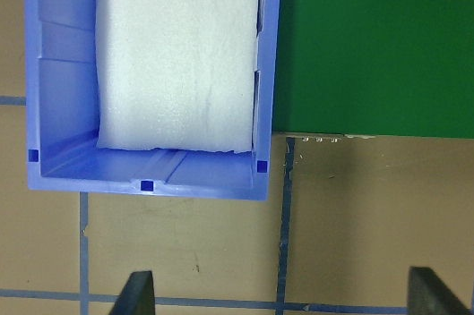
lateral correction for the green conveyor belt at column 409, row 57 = right
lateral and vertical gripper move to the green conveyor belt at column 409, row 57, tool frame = 14.3 centimeters right / 10.0 centimeters up
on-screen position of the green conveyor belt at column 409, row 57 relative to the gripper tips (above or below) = above
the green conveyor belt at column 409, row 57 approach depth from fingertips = 25.2 centimeters
